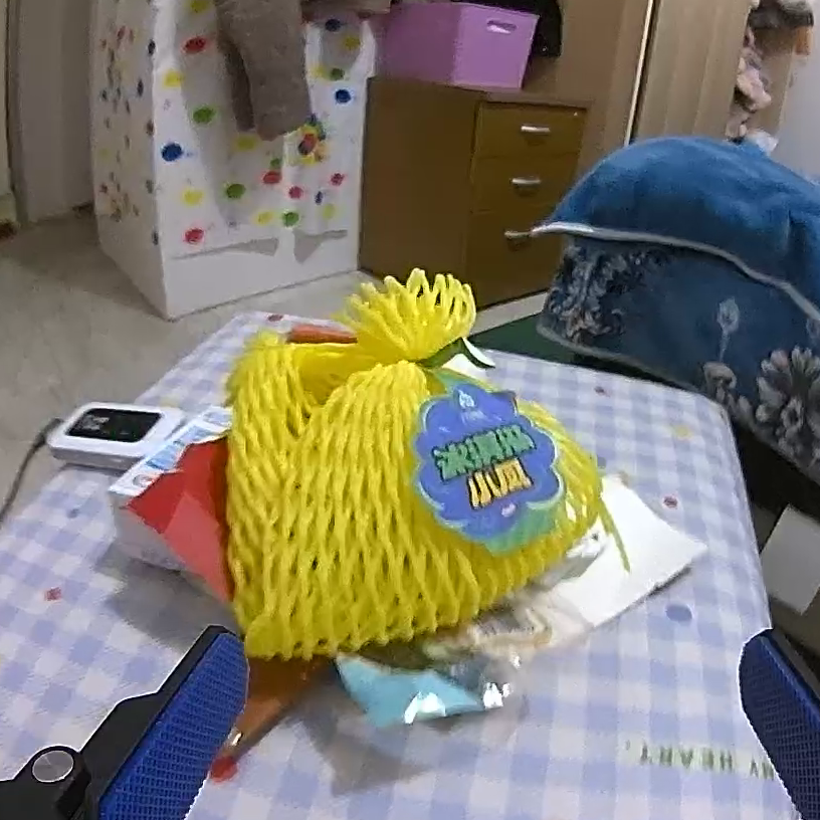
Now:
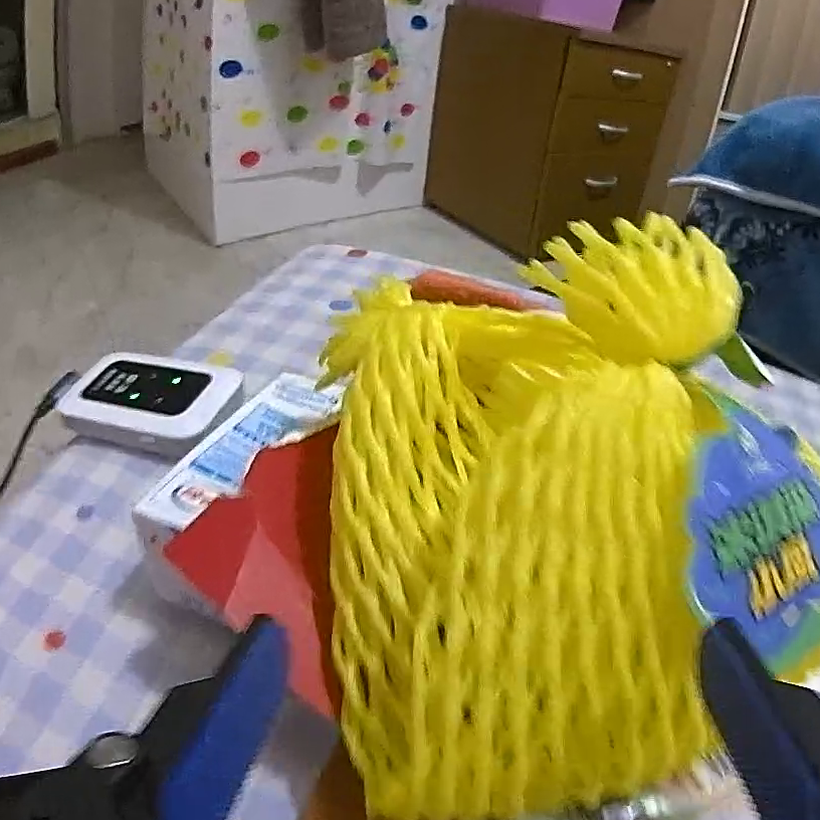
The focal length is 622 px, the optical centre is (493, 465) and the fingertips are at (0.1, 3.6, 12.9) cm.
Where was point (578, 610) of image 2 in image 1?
[354, 505]
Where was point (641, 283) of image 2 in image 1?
[395, 315]
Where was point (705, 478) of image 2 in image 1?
[429, 423]
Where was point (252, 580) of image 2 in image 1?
[180, 520]
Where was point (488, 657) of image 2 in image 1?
[304, 537]
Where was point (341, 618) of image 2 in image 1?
[232, 536]
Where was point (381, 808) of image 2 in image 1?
[249, 642]
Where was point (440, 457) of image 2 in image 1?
[291, 434]
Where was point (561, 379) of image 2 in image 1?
[349, 377]
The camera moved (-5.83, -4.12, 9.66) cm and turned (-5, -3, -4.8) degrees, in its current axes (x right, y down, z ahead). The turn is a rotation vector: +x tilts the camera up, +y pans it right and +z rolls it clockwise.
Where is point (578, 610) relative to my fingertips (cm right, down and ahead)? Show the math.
Match in image 1: (354, 505)
Lens distortion: small
Corrected for the turn = (354, 505) rotated by (5, 3, 4.8) degrees = (387, 440)
Shift in x = 387 − 578 = -191 px
Pixels from centre = 387 − 493 = -106 px
Depth = (focal length × move right − pixels from centre × move ahead) / shift = (622 × (-5.83) − (-106) × 9.66) / (-191) = (-3626.26 − (-1023.96)) / (-191) = -2602.3 / (-191) = 13.6 cm
Right of the camera = (x − centre x) × depth / focal length = (578 − 493) × 13.6 / 622 = 1.9 cm
Down from the camera = (y − centre y) × depth / focal length = (610 − 465) × 13.6 / 622 = 3.2 cm
Offset = (right, down, depth) − fingertips = (1.9, 3.2, 13.6) − (0.1, 3.6, 12.9) = (1.8, -0.4, 0.7) cm
If I closed now, would that point be between the fingertips? maybe
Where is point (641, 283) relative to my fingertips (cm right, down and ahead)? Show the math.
Match in image 1: (395, 315)
Lens distortion: small
Corrected for the turn = (395, 315) rotated by (5, 3, 4.8) degrees = (441, 251)
Shift in x = 441 − 641 = -200 px
Pixels from centre = 441 − 493 = -52 px
Depth = (focal length × move right − pixels from centre × move ahead) / shift = (622 × (-5.83) − (-52) × 9.66) / (-200) = (-3626.26 − (-502.32)) / (-200) = -3123.94 / (-200) = 15.6 cm
Right of the camera ≈ 3.9 cm
Down from the camera ≈ -4.8 cm
Offset = (right, down, depth) − fingertips = (3.9, -4.8, 15.6) − (0.1, 3.6, 12.9) = (3.8, -8.4, 2.7) cm
If I closed now, would that point be between the fingertips? no
